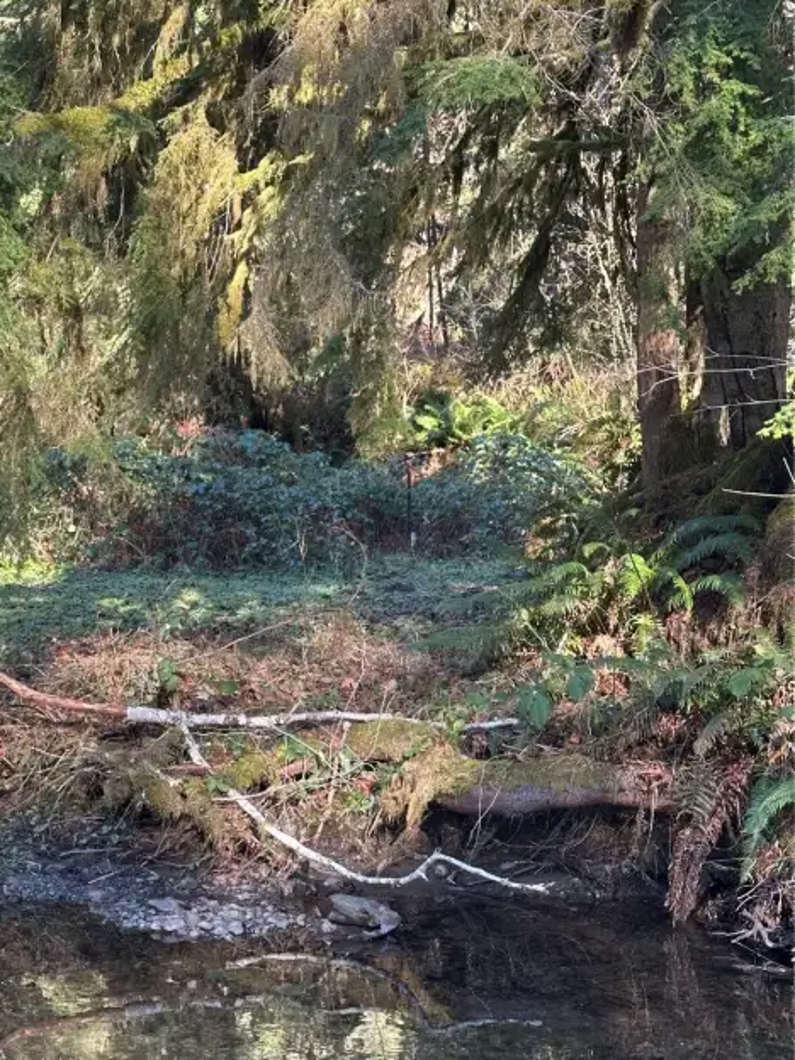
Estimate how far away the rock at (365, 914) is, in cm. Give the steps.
Opposite edges: (329, 904), (401, 923)
Actual span: about 38.2 cm
Apparent span = sqrt((401 - 329)^2 + (923 - 904)^2) = 74 px
Focal length: about 1550 px
Depth = focal length * actual span / apparent span = 1550 * 38.2 / 74 = 800.1 cm
